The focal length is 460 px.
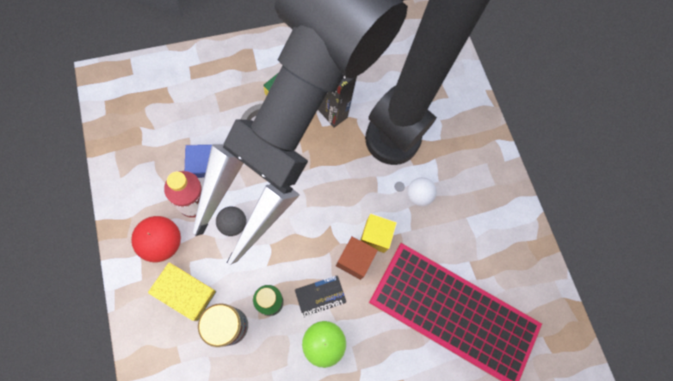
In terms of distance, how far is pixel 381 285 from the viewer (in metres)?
0.860

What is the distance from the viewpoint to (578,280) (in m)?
1.789

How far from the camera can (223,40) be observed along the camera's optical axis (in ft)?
3.296

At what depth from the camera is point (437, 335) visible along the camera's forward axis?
83.8 cm

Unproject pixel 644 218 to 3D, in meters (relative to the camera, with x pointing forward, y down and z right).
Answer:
(1.889, 0.112, 1.258)

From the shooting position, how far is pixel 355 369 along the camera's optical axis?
2.710 feet

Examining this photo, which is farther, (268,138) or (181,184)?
(181,184)

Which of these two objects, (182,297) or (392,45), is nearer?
(182,297)

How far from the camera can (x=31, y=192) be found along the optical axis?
1729mm

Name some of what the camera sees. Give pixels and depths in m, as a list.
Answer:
- card (320,296): 0.858 m
- ball (231,221): 0.831 m
- bottle (183,192): 0.782 m
- block (378,232): 0.850 m

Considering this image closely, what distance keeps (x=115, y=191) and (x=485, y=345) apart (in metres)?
0.752

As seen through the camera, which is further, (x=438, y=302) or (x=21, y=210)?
(x=21, y=210)

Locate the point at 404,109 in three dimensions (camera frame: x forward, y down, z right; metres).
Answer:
(0.771, -0.136, 0.113)

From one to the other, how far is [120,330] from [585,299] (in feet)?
5.409

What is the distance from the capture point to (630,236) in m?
1.861

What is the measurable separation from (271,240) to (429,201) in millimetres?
313

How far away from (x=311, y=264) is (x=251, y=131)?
44.6 cm

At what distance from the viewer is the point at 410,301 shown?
2.803 ft
